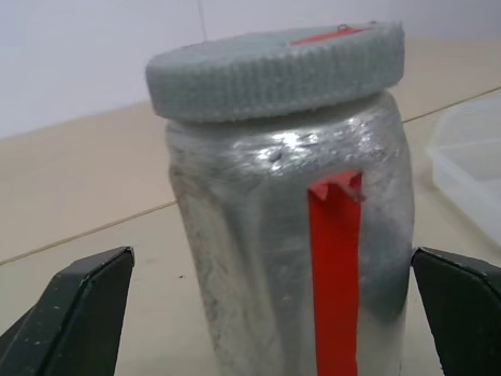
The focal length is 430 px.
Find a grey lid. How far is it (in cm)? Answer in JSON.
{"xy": [256, 74], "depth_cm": 6.0}
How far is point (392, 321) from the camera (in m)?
0.086
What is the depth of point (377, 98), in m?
0.068
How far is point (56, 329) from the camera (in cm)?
6.4
